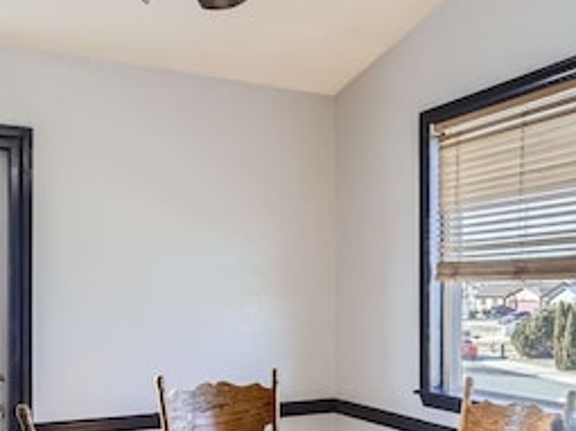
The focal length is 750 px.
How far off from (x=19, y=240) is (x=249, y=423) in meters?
1.23

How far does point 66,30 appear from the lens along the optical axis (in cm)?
315

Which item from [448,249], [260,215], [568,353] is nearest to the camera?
[568,353]

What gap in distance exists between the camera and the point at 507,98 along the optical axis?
9.01 feet

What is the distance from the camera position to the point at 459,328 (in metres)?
3.07

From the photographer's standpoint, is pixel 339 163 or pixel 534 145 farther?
pixel 339 163

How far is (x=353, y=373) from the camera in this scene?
11.8ft

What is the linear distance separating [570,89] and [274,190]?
1.60m

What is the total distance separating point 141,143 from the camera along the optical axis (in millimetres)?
3439

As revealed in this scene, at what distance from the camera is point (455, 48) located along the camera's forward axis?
3.06m

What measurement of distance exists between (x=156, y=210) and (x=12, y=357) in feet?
2.90

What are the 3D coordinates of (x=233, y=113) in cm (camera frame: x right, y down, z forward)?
(-25, -47, 366)

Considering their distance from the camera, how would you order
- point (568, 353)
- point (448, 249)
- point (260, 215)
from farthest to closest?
point (260, 215) > point (448, 249) > point (568, 353)

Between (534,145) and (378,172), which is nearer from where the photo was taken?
(534,145)

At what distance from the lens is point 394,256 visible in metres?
3.35

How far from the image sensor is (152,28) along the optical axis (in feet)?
10.5

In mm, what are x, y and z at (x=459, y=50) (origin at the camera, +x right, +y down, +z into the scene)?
(687, -644, 3033)

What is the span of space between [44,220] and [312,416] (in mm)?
1584

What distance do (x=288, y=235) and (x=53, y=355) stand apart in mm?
1246

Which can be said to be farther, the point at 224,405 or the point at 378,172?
the point at 378,172

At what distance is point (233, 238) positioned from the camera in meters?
3.59

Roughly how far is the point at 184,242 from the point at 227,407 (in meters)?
0.96

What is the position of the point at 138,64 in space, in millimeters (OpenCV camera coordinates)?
(-655, -656, 3453)
